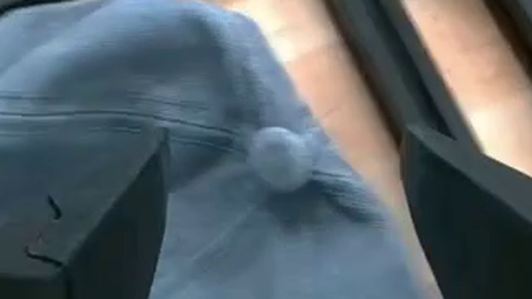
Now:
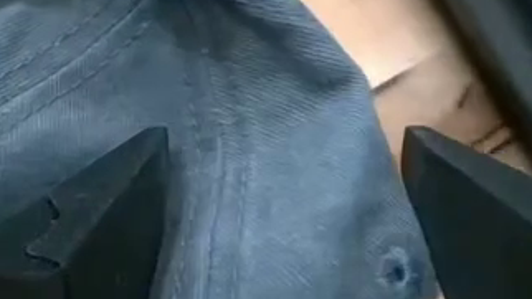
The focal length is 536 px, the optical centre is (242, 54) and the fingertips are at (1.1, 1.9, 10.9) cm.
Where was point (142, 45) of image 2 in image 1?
[260, 232]
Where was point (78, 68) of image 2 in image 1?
[210, 252]
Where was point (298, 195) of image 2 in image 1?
out of view
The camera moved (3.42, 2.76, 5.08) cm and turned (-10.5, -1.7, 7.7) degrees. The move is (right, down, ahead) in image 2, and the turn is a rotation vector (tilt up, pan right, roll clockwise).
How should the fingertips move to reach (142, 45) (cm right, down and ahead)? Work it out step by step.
Match in image 1: (260, 232)
Lens distortion: small
Without the rotation = (260, 232) rotated by (10.5, 1.7, -7.7) degrees = (291, 124)
Shift in x = 291 - 142 = 149 px
Pixels from centre = 291 - 242 = 49 px
Depth = (focal length × move right - pixels from centre × move ahead) / shift = (536 × 3.42 - 49 × 5.08) / 149 = (1833.12 - 248.92) / 149 = 1584.2 / 149 = 10.6 cm
Right of the camera = (x - centre x) × depth / focal length = (142 - 242) × 10.6 / 536 = -2.0 cm
Down from the camera = (y - centre y) × depth / focal length = (45 - 54) × 10.6 / 536 = -0.2 cm
From the fingertips = (right, down, depth) - fingertips = (-2.0, -0.2, 10.6) - (1.1, 1.9, 10.9) = (-3.1, -2.1, -0.3) cm
Between the fingers? no
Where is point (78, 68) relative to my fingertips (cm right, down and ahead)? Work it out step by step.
Match in image 1: (210, 252)
Lens distortion: small
Without the rotation = (210, 252) rotated by (10.5, 1.7, -7.7) degrees = (246, 148)
Shift in x = 246 - 78 = 168 px
Pixels from centre = 246 - 242 = 4 px
Depth = (focal length × move right - pixels from centre × move ahead) / shift = (536 × 3.42 - 4 × 5.08) / 168 = (1833.12 - 20.32) / 168 = 1812.8 / 168 = 10.8 cm
Right of the camera = (x - centre x) × depth / focal length = (78 - 242) × 10.8 / 536 = -3.3 cm
Down from the camera = (y - centre y) × depth / focal length = (68 - 54) × 10.8 / 536 = 0.3 cm
From the fingertips = (right, down, depth) - fingertips = (-3.3, 0.3, 10.8) - (1.1, 1.9, 10.9) = (-4.4, -1.6, -0.1) cm
Between the fingers? maybe
